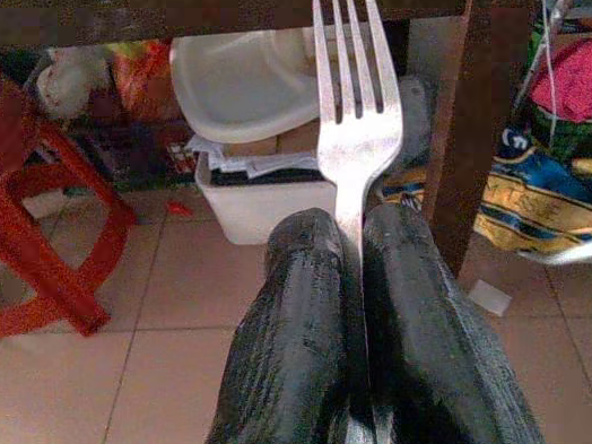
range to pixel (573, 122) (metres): 0.817
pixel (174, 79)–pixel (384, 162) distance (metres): 0.891
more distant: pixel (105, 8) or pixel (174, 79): pixel (174, 79)
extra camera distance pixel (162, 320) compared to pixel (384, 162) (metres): 0.848
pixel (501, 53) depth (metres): 0.407
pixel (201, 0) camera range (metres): 0.369
